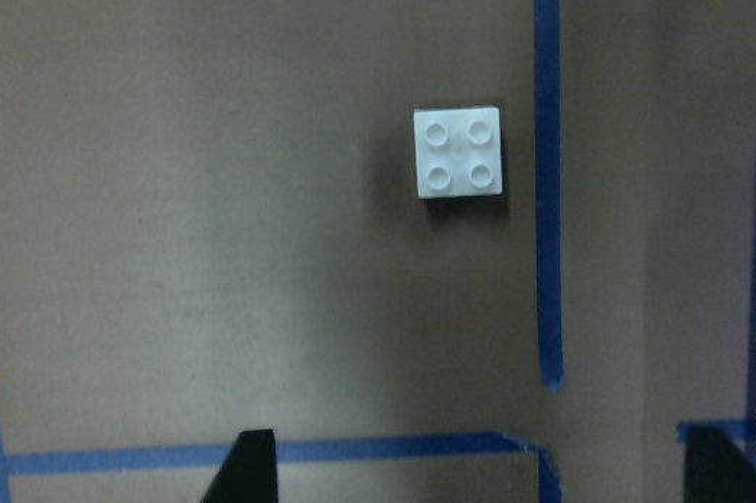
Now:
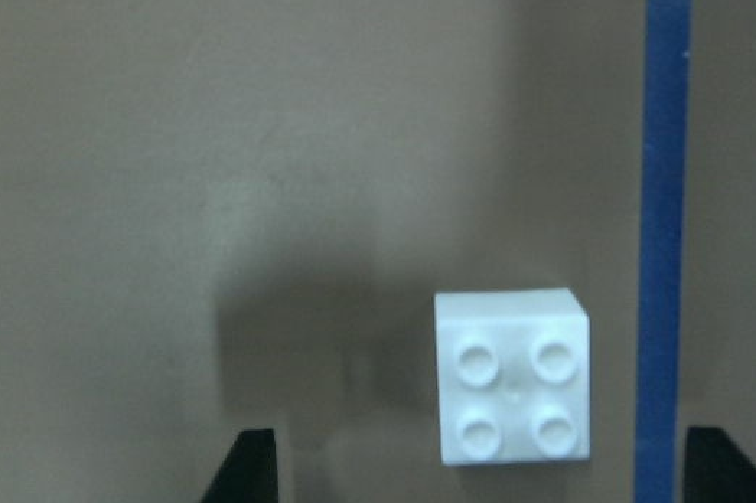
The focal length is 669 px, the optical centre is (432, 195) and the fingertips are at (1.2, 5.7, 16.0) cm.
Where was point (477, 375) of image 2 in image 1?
[436, 141]
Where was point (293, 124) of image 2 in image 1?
[329, 7]
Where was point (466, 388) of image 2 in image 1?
[431, 149]
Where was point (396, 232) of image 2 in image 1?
[389, 72]
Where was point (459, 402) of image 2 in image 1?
[427, 158]
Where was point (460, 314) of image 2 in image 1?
[427, 111]
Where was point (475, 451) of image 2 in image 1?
[436, 186]
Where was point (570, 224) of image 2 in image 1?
[492, 65]
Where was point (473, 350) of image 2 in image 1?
[434, 127]
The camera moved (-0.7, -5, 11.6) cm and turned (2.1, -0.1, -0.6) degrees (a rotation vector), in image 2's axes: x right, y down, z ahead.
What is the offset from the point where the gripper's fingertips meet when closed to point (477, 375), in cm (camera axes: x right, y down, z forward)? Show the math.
In image 1: (436, 141)
Lens distortion: small
With the camera's turn undone = (436, 141) rotated by (-2.1, 0.1, 0.6) degrees = (438, 166)
Parallax in y = 166 - 375 = -209 px
Pixels from centre = 166 - 195 = -29 px
Depth = (focal length * move down - pixels from centre * move ahead) / parallax = (669 * (-5) - (-29) * 11.6) / (-209) = (-3345 - (-336.4)) / (-209) = -3008.6 / (-209) = 14.4 cm
Right of the camera = (x - centre x) * depth / focal length = (477 - 432) * 14.4 / 669 = 1.0 cm
Down from the camera = (y - centre y) * depth / focal length = (375 - 195) * 14.4 / 669 = 3.9 cm
Offset = (right, down, depth) - fingertips = (1.0, 3.9, 14.4) - (1.2, 5.7, 16.0) = (-0.2, -1.8, -1.6) cm
Would the fingertips close on that exact spot? no
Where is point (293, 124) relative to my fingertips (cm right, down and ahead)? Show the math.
In image 1: (329, 7)
Lens distortion: small
With the camera's turn undone = (329, 7) rotated by (-2.1, 0.1, 0.6) degrees = (333, 32)
Parallax in y = 32 - 124 = -92 px
Pixels from centre = 32 - 195 = -163 px
Depth = (focal length * move down - pixels from centre * move ahead) / parallax = (669 * (-5) - (-163) * 11.6) / (-92) = (-3345 - (-1890.8)) / (-92) = -1454.2 / (-92) = 15.8 cm
Right of the camera = (x - centre x) * depth / focal length = (293 - 432) * 15.8 / 669 = -3.3 cm
Down from the camera = (y - centre y) * depth / focal length = (124 - 195) * 15.8 / 669 = -1.7 cm
Offset = (right, down, depth) - fingertips = (-3.3, -1.7, 15.8) - (1.2, 5.7, 16.0) = (-4.5, -7.4, -0.2) cm
Would the fingertips close on that exact spot? no
